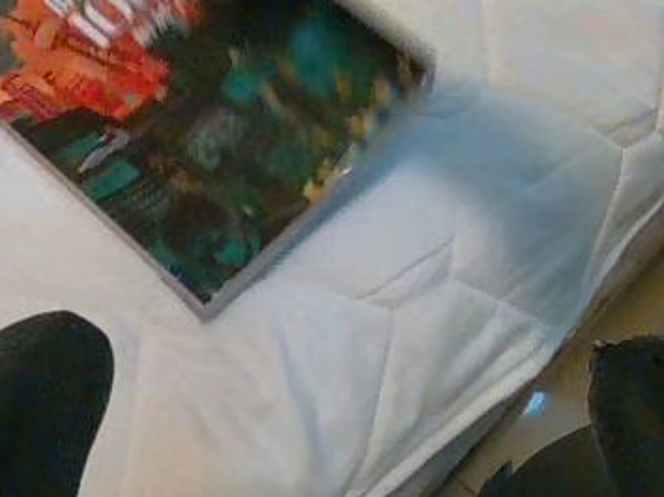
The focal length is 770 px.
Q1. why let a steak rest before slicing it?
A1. Resting lets the juices settle back into the meat so fewer run out when it's cut.

Q2. Depth of the book @ (176, 127) from the viewer?
A2. 352 millimetres

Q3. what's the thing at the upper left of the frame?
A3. It looks like a book or flat case with a dark green and orange-red cover.

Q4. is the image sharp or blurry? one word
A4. Blurry

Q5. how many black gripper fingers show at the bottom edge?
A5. There are two, one in each bottom corner.

